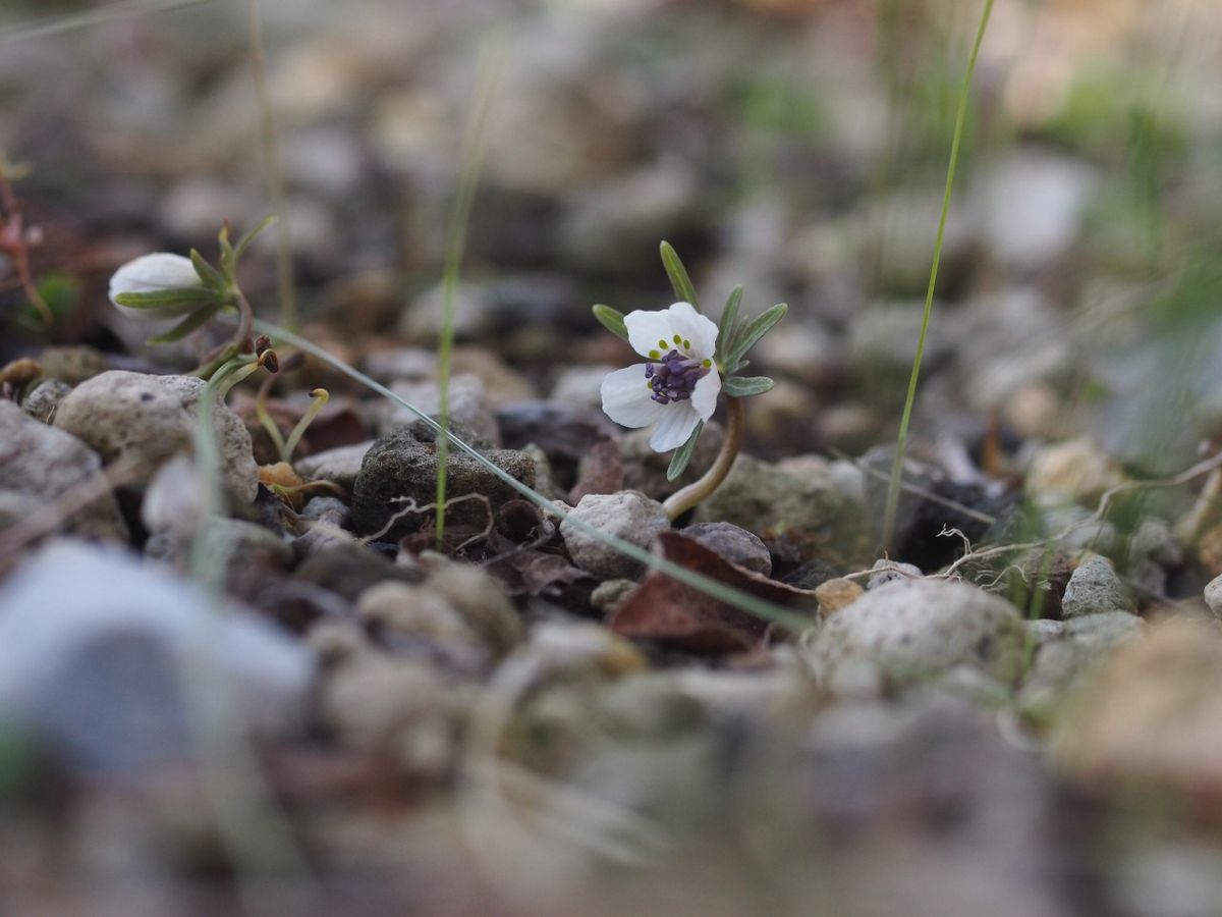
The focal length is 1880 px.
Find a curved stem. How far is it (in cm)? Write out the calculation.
Pixel: (716, 467)
Opposite edges: (672, 521), (741, 399)
Apparent size = sqrt((741 - 672)**2 + (521 - 399)**2) = 140 px
True size ~ 2.0 cm
Distance = focal length * true size / apparent size = 1880 * 2.0 / 140 = 26.9 cm
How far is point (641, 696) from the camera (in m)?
0.203
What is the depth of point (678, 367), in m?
0.260
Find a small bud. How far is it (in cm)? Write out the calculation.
Pixel: (159, 287)
Opposite edges: (110, 285), (214, 291)
Apparent size = sqrt((214 - 110)**2 + (291 - 285)**2) = 104 px
True size ~ 1.4 cm
Distance = focal length * true size / apparent size = 1880 * 1.4 / 104 = 25.3 cm
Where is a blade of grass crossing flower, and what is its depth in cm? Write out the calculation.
Pixel: (548, 505)
Opposite edges: (255, 324), (807, 628)
Apparent size = sqrt((807 - 255)**2 + (628 - 324)**2) = 630 px
True size ~ 7.5 cm
Distance = focal length * true size / apparent size = 1880 * 7.5 / 630 = 22.4 cm
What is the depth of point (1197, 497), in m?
0.300
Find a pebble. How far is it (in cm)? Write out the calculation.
Pixel: (921, 634)
Opposite edges: (813, 646), (1020, 626)
Apparent size = sqrt((1020 - 813)**2 + (646 - 626)**2) = 208 px
True size ~ 2.5 cm
Distance = focal length * true size / apparent size = 1880 * 2.5 / 208 = 22.6 cm
